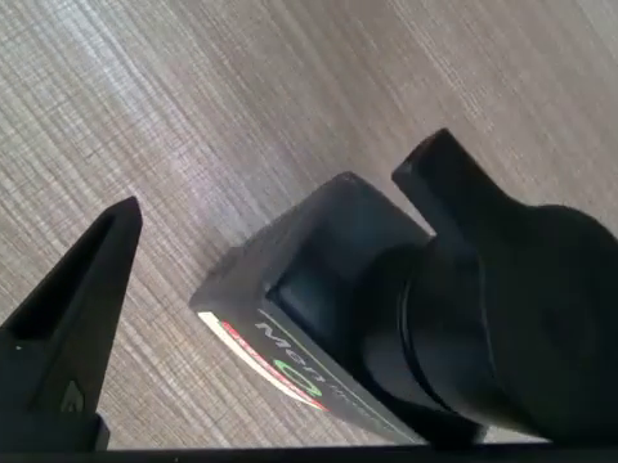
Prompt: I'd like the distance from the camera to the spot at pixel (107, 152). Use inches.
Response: About 6.4 inches.

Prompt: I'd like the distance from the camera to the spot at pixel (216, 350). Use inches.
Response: About 6.7 inches.

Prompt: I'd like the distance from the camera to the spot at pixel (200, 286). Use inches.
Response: About 6.5 inches.

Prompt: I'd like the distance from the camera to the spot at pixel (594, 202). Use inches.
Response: About 9.2 inches.

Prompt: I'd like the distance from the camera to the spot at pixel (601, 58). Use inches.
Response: About 9.3 inches.

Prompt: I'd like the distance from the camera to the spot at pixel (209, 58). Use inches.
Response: About 7.0 inches.

